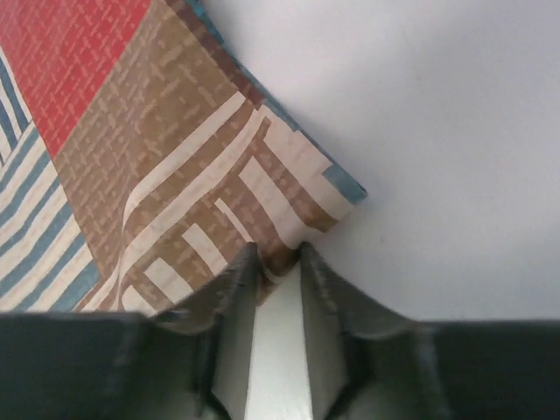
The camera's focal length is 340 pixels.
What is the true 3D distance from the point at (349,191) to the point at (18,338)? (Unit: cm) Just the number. 11.9
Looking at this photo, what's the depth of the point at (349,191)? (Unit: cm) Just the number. 13.7
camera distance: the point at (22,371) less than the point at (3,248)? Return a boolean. True
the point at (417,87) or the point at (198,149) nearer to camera point at (417,87)
